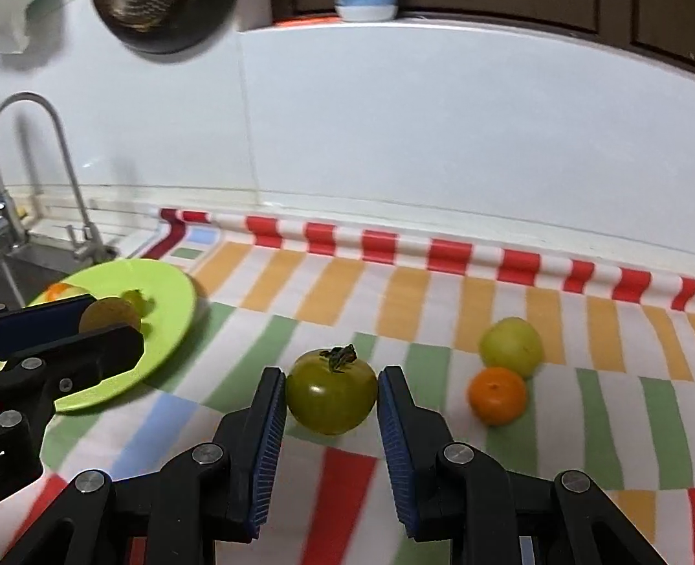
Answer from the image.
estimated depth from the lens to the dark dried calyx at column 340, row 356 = 120 millimetres
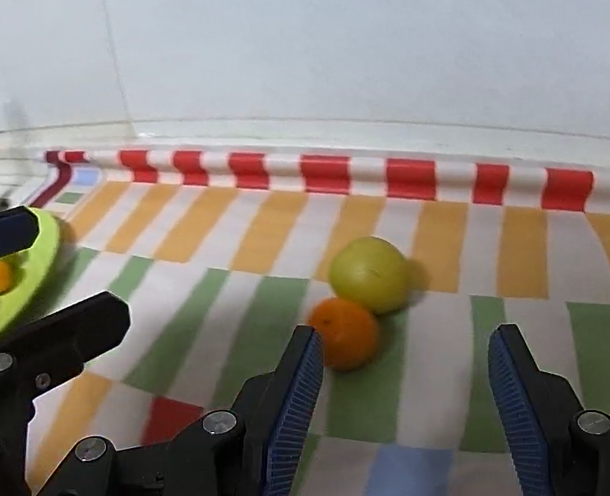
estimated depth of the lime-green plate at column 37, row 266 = 353 millimetres
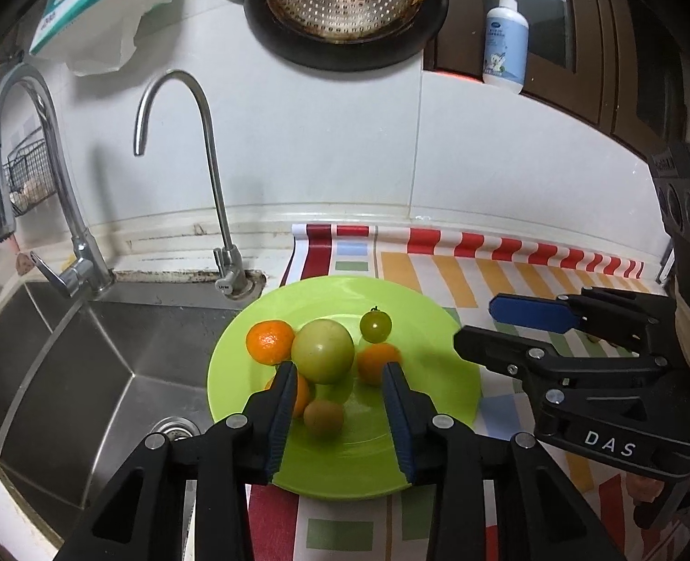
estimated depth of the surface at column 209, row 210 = 373 millimetres
